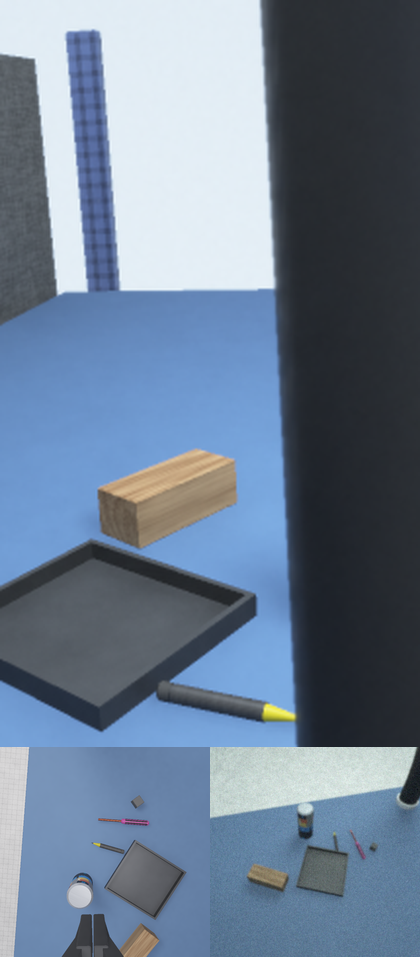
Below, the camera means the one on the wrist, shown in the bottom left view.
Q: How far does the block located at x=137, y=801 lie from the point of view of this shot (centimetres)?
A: 50.0 cm
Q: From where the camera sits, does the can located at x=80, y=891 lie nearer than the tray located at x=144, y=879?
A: Yes
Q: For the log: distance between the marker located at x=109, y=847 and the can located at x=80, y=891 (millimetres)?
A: 162 mm
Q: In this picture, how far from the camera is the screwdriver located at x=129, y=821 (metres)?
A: 0.510 m
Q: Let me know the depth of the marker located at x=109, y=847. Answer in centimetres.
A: 51.2 cm
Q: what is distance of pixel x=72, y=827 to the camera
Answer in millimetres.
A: 514 mm
